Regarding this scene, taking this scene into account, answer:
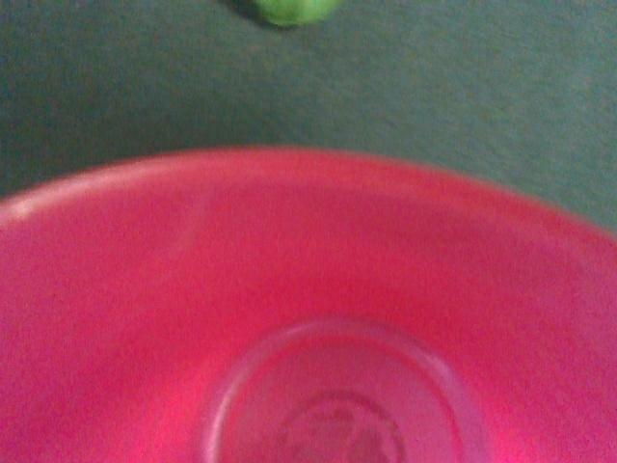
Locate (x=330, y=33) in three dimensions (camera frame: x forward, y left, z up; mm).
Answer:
(231, -8, 78)

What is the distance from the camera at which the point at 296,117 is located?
0.759ft

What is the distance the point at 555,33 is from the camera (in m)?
0.228

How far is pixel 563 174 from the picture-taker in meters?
0.229

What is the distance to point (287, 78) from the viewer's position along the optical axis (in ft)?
0.759

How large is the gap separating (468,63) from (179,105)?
0.374 feet

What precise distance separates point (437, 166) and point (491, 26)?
0.189ft

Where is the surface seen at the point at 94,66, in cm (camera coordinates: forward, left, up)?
(23.3, 8.5, 6.6)

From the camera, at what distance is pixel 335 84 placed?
23.1 centimetres

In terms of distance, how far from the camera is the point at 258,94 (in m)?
0.232

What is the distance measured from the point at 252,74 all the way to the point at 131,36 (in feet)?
0.163

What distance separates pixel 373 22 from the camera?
0.755ft

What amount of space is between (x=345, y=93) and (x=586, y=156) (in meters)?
0.096

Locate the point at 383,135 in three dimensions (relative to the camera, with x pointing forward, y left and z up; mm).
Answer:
(231, -29, 38)

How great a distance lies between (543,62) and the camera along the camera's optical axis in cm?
22.9

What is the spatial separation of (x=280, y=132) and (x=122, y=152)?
0.063m

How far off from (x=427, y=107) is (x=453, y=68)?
1.8 cm

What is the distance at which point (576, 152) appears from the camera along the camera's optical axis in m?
0.229
